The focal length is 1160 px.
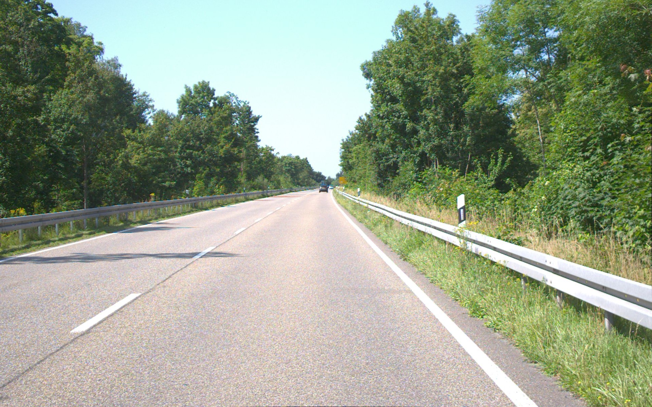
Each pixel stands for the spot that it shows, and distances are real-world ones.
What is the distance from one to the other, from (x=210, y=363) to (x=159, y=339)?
168 cm

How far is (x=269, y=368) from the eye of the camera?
9.70m

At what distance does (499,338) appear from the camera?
1158cm

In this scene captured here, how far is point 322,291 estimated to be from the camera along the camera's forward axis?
16612 mm

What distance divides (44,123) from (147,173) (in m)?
28.6

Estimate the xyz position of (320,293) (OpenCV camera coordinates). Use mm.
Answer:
(-47, 1310, 16237)

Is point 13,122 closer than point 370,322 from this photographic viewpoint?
No

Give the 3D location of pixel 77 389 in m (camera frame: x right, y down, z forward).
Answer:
(-1.83, 1.41, 8.65)

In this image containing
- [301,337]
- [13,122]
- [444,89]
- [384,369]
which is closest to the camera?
[384,369]

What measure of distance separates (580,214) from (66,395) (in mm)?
16674

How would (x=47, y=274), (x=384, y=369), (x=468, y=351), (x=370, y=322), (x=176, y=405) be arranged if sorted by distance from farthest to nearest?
(x=47, y=274) → (x=370, y=322) → (x=468, y=351) → (x=384, y=369) → (x=176, y=405)

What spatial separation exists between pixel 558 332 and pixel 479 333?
78.1 inches

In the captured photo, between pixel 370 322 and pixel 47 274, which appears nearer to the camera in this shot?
pixel 370 322

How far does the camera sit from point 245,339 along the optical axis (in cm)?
1135

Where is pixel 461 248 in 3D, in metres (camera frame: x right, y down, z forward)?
(2.37, 0.84, 20.00)

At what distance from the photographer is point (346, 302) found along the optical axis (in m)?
15.1

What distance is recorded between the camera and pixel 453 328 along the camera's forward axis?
12287 millimetres

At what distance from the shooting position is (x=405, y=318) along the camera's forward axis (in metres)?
13.3

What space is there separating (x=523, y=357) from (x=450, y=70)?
4494 cm

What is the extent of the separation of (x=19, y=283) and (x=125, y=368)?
8953 millimetres

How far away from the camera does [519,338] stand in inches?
433

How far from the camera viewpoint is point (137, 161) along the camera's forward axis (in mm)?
69565

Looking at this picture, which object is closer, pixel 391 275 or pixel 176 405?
pixel 176 405
